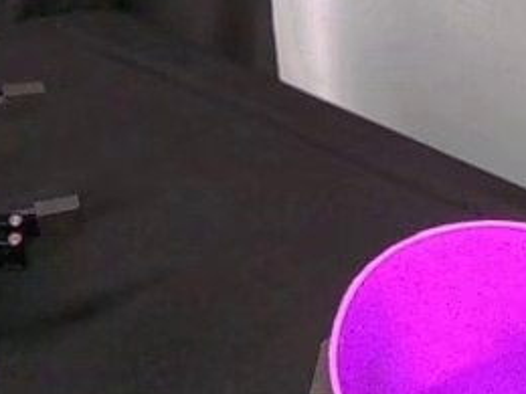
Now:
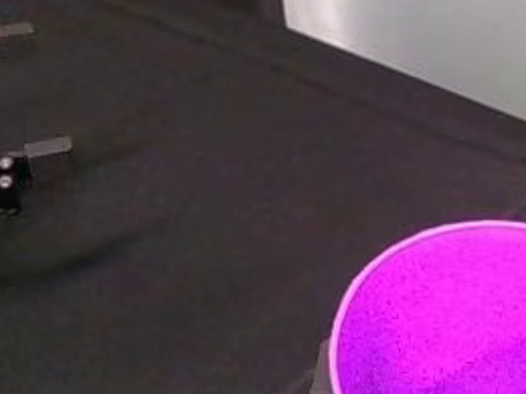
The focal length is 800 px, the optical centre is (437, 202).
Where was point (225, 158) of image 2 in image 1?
[221, 212]
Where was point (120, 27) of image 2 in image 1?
[119, 76]
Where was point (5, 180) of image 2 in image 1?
[14, 238]
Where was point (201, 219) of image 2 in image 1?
[197, 273]
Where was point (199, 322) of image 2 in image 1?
[194, 376]
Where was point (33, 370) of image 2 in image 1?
out of view
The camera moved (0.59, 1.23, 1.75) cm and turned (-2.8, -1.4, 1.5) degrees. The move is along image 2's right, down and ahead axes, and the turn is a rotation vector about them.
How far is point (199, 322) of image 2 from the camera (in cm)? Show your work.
In image 1: (194, 376)
Lens distortion: small
Corrected for the turn = (194, 376) rotated by (2.8, 1.4, -1.5) degrees = (221, 340)
Shift in x = 221 - 199 = 22 px
Pixels from centre = 221 - 437 = -216 px
Depth = (focal length · move right - pixels from centre · move ahead) / shift = (800 · 0.59 - (-216) · 1.75) / 22 = (472 - (-378)) / 22 = 850 / 22 = 38.6 cm
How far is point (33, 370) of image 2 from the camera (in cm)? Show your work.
In image 1: out of view, so can't triangulate
Depth ≈ 35.3 cm
